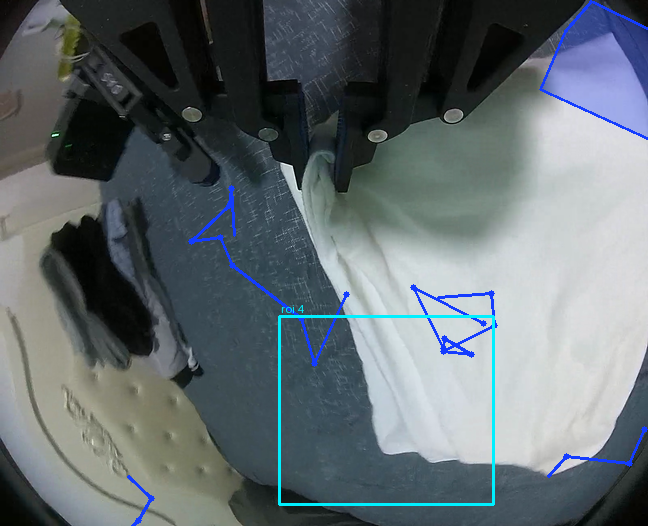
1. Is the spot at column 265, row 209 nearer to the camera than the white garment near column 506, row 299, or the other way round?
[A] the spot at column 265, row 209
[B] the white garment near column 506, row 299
[B]
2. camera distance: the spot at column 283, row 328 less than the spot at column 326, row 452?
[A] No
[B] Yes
[B]
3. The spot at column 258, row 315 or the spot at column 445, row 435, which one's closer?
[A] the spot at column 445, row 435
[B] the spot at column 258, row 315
[A]
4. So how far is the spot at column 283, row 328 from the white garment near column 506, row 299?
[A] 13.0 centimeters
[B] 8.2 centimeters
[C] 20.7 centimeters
[C]
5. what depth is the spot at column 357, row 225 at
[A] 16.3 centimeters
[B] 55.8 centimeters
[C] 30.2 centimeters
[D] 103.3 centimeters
[A]
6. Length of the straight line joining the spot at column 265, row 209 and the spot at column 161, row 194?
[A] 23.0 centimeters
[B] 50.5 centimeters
[A]
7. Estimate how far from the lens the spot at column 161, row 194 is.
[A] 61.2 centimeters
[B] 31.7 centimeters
[B]
